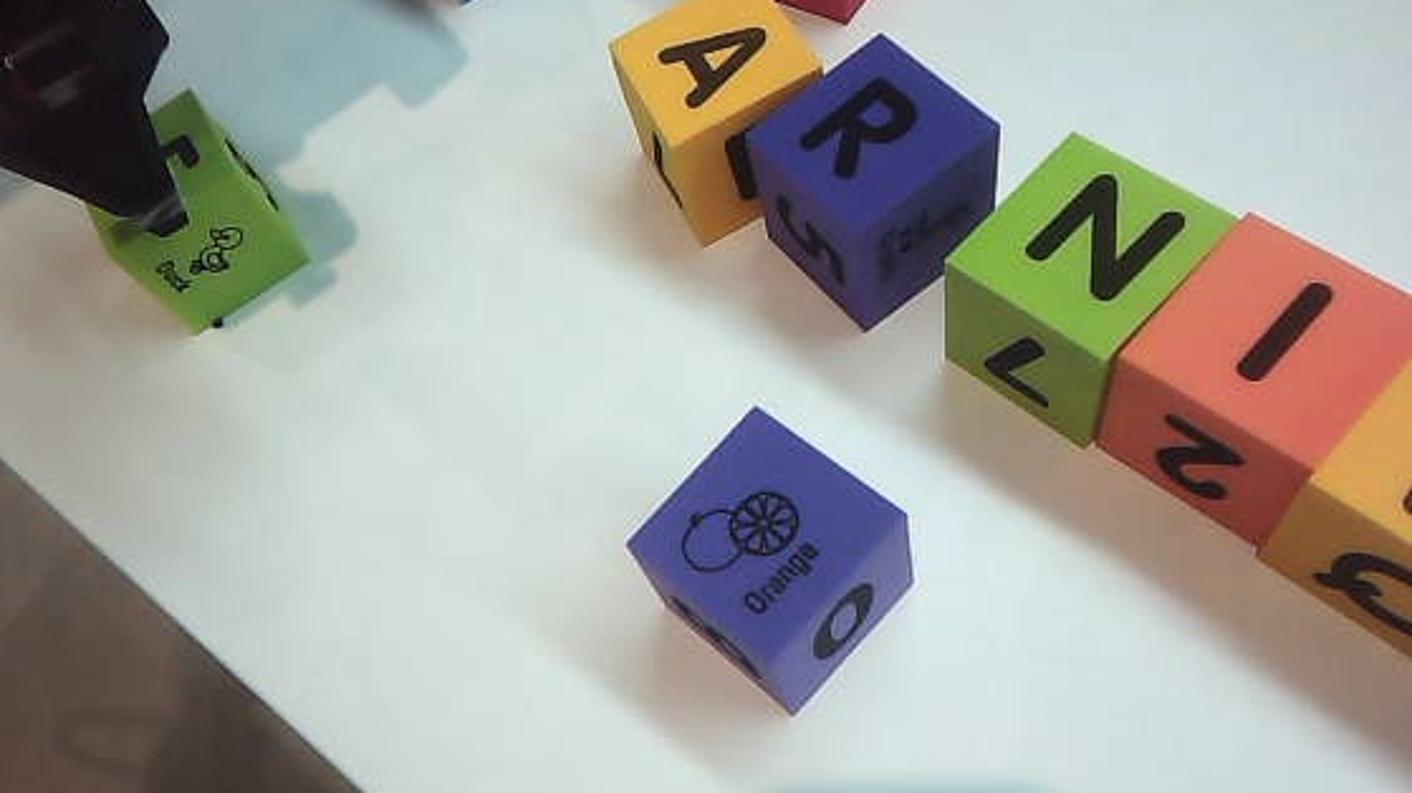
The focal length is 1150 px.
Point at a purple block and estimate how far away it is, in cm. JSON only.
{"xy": [769, 551], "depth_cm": 29.1}
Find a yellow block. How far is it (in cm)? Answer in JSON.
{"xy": [713, 61], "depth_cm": 35.5}
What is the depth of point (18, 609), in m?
1.379
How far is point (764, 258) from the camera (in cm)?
38.4
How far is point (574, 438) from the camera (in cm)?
37.8
